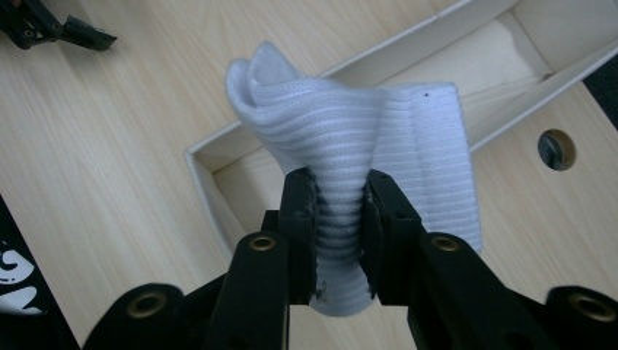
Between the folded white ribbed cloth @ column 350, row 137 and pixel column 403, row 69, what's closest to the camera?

The folded white ribbed cloth @ column 350, row 137

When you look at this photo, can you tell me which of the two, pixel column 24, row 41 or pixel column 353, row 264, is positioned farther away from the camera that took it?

Pixel column 24, row 41

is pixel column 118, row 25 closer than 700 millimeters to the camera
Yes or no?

Yes

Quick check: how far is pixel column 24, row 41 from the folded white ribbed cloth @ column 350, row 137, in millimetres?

~319 millimeters

